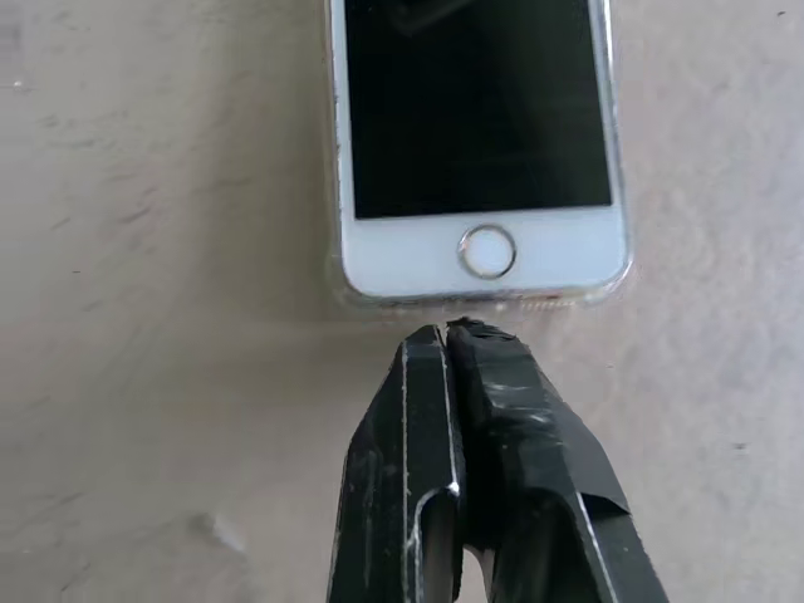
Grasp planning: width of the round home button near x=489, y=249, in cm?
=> about 1.1cm
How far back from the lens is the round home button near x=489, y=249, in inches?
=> about 3.8in
